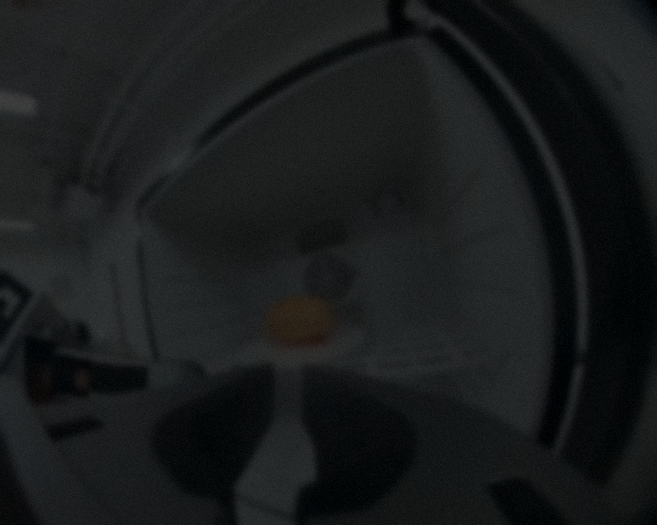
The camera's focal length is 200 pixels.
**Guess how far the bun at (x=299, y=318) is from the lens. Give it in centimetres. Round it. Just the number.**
22

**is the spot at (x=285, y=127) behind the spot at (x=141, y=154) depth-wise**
no

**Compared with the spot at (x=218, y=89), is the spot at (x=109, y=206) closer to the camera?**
no

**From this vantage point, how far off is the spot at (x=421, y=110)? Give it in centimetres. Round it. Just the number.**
15

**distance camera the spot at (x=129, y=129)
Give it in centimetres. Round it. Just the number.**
105

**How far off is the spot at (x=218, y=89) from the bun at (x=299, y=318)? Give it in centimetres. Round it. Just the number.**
179

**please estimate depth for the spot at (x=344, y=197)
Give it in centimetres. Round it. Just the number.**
32

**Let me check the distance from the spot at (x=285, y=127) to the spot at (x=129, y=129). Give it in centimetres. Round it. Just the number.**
226

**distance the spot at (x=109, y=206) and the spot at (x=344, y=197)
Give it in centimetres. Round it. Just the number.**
337

